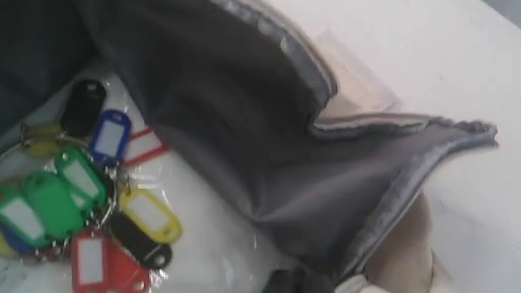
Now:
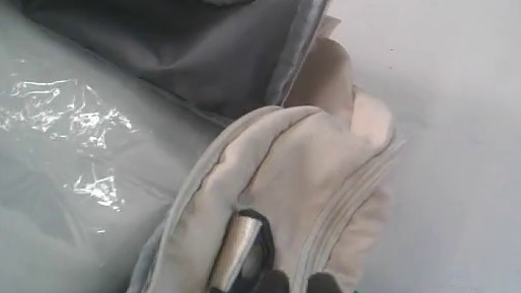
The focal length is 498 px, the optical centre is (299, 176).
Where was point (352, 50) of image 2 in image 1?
hidden
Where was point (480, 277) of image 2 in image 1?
out of view
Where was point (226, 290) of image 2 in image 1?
out of view
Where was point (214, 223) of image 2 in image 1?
out of view
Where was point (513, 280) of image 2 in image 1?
out of view
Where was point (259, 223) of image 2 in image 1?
out of view
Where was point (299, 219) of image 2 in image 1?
out of view
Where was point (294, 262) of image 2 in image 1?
out of view
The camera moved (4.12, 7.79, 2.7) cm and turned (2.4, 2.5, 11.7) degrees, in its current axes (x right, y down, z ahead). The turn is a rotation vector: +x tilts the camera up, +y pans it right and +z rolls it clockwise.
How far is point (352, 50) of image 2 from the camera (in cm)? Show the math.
Match in image 1: hidden, so can't triangulate
Estimated depth ≈ 48.5 cm
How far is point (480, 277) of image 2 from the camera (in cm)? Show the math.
Match in image 1: out of view, so can't triangulate
Estimated depth ≈ 40.7 cm
